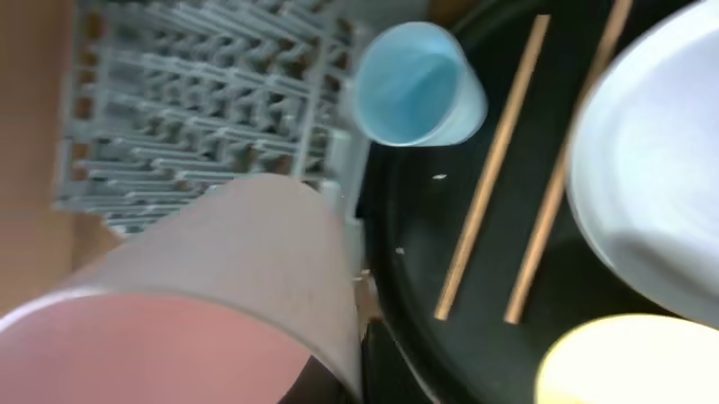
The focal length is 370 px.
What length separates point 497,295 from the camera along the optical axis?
27.9cm

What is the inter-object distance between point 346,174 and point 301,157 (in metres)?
0.051

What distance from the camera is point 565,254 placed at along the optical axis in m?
0.252

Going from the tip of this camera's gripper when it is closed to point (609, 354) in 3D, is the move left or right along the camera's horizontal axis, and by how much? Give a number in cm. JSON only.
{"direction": "right", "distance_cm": 14.9}

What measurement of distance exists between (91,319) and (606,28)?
0.308 metres

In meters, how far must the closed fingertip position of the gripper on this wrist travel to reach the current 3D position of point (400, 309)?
0.237

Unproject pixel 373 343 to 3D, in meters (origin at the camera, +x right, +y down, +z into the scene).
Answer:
(0.004, 0.029, 0.075)

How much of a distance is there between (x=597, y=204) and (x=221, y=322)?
0.235 m

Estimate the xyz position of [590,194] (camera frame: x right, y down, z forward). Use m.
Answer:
(0.152, -0.004, 0.235)

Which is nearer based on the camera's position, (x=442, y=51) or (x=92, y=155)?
(x=442, y=51)

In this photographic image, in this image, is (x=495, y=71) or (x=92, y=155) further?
(x=92, y=155)

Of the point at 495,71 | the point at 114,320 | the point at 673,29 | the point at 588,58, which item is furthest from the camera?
the point at 495,71

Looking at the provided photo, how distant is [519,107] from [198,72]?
0.399m

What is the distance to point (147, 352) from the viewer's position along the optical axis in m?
0.107

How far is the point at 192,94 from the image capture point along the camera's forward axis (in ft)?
1.596

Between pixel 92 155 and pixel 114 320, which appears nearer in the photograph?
pixel 114 320

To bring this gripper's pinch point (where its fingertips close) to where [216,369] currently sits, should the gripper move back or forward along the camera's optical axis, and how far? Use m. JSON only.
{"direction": "forward", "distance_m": 0.020}

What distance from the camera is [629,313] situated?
232 millimetres

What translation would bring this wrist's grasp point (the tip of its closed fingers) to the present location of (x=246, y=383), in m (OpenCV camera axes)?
(-0.034, 0.023, 0.019)

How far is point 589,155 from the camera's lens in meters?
0.234

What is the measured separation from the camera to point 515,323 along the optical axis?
0.887ft

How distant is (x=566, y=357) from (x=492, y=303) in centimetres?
7.2

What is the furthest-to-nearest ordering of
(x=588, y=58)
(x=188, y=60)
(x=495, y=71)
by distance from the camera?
(x=188, y=60)
(x=495, y=71)
(x=588, y=58)

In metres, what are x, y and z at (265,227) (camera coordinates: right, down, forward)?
(-0.022, 0.006, 0.089)

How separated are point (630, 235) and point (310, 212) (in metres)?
0.224

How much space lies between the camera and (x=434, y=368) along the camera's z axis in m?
0.299

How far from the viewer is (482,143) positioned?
28.5 centimetres
